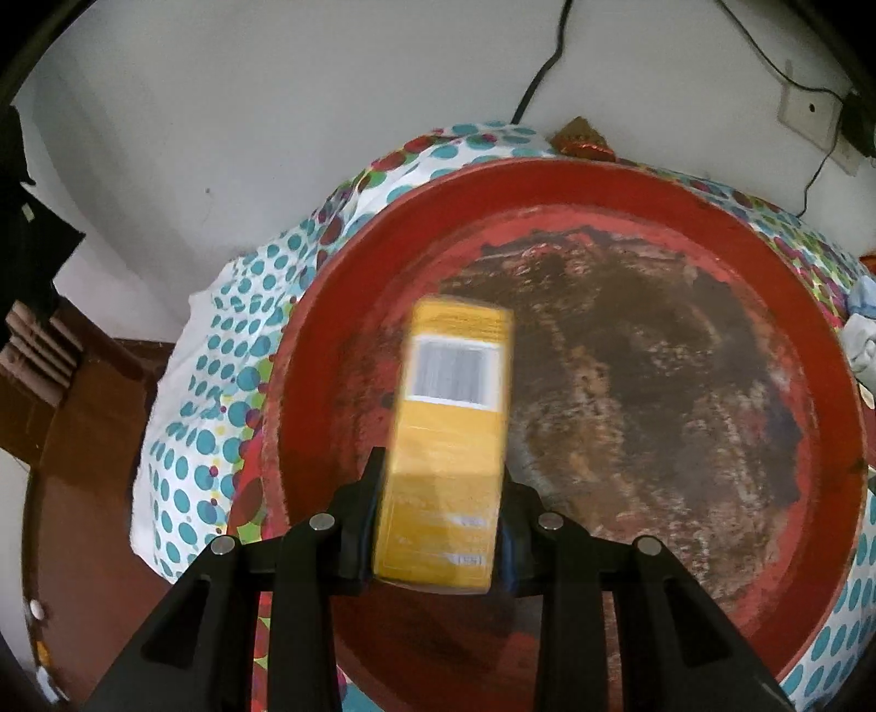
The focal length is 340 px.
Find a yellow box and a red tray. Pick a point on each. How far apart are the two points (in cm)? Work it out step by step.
Yellow box: at (447, 444), depth ≈ 8.7 cm
Red tray: at (657, 181), depth ≈ 17.4 cm
Offset in the image plane ≈ 22.0 cm
Depth offset = 17.4 - 8.7 = 8.7 cm
Distance = √(offset in the image plane² + depth offset²) = √(22.0² + 8.7²) = 23.7 cm
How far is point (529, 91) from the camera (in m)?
0.224
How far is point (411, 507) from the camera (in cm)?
8.0
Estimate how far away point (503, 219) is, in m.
0.208
